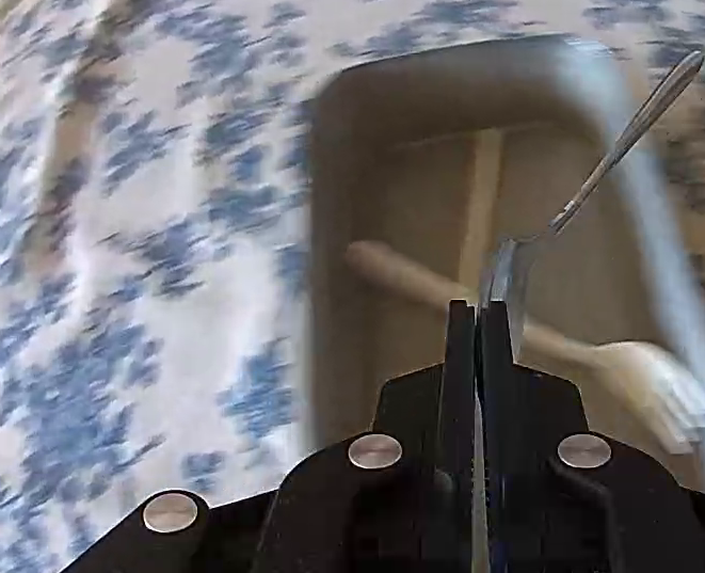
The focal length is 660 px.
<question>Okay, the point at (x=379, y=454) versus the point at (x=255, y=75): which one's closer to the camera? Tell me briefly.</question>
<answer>It's the point at (x=379, y=454).</answer>
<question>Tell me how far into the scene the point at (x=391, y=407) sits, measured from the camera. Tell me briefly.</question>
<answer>Approximately 0.100 m.</answer>
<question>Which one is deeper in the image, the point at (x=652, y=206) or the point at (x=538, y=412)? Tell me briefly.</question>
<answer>The point at (x=652, y=206) is farther.</answer>
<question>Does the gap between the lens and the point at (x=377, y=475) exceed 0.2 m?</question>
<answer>Nope</answer>
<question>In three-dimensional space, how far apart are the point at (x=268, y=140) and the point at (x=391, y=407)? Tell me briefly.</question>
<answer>Straight line: 0.246 m.</answer>
